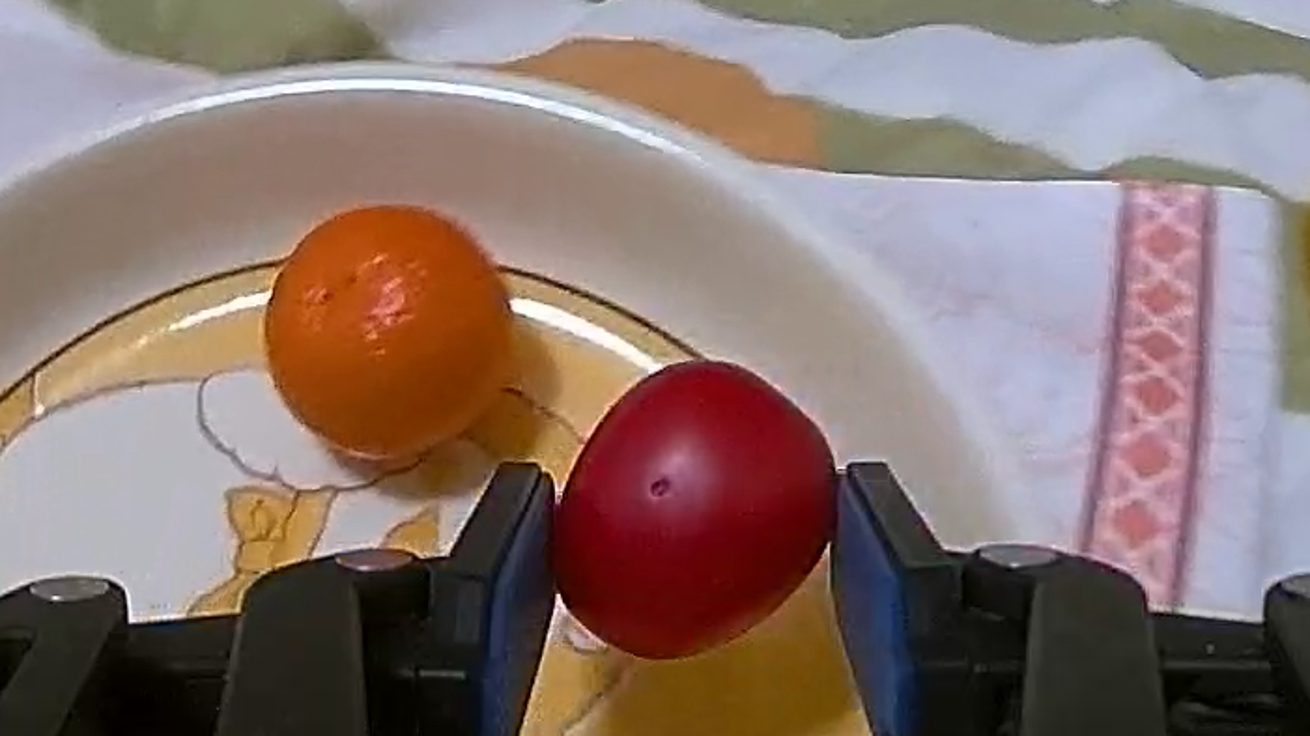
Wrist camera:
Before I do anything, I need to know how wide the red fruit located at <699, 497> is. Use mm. It measures about 26 millimeters.
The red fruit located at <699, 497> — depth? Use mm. I'd estimate 135 millimeters.
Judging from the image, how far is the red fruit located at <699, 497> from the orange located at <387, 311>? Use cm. Straight line: 7.3 centimeters.
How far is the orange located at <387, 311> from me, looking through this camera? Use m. Somewhere near 0.192 meters.
